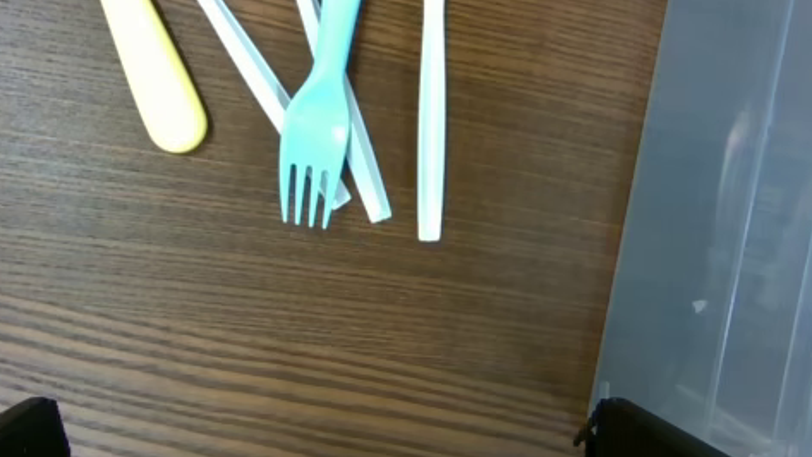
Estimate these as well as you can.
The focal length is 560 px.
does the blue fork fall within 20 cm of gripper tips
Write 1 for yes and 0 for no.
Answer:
1
